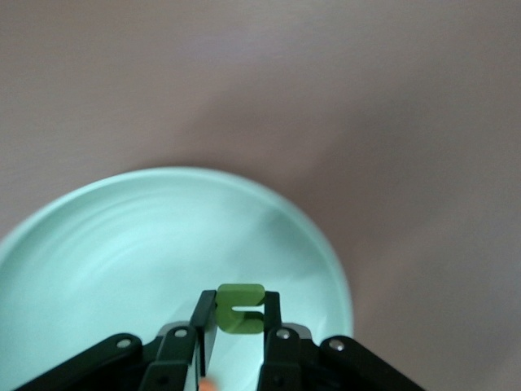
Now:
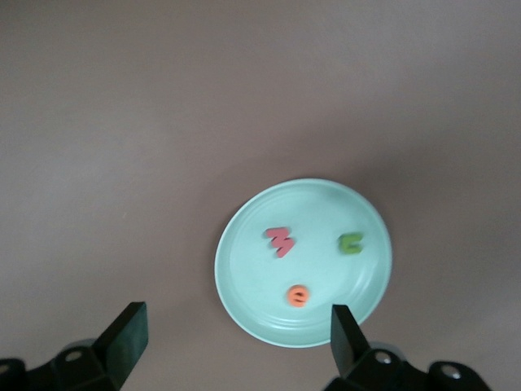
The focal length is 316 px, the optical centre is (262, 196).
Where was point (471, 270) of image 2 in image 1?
[486, 255]
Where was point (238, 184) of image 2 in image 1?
[0, 223]
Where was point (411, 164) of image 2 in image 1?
[335, 99]
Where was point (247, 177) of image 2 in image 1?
[14, 206]
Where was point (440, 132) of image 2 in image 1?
[371, 28]
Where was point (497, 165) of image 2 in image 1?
[483, 67]
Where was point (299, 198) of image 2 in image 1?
[132, 218]
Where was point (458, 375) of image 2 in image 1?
on the gripper
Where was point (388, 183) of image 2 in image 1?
[304, 145]
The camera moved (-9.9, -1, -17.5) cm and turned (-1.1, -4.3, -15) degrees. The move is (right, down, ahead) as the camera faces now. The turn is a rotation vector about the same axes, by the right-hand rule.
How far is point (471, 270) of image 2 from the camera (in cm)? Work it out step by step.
Same point in image 1: (486, 255)
Lens distortion: small
With the camera's turn undone = (486, 255) rotated by (1.1, 4.3, 15) degrees = (498, 314)
Parallax in y = 314 - 270 = 44 px
Pixels from centre = 314 - 196 = 118 px
Depth = (focal length * move down - pixels from centre * move ahead) / parallax = (316 * (-1) - 118 * (-17.5)) / 44 = (-316 - (-2065)) / 44 = 1749 / 44 = 39.8 cm
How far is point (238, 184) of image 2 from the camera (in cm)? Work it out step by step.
Same point in image 1: (0, 223)
Lens distortion: small
With the camera's turn undone = (0, 223) rotated by (1.1, 4.3, 15) degrees = (40, 154)
Parallax in x = 40 - 238 = -198 px
Pixels from centre = 40 - 262 = -222 px
Depth = (focal length * move right - pixels from centre * move ahead) / parallax = (316 * (-9.9) - (-222) * (-17.5)) / (-198) = (-3128.4 - 3885) / (-198) = -7013.4 / (-198) = 35.4 cm
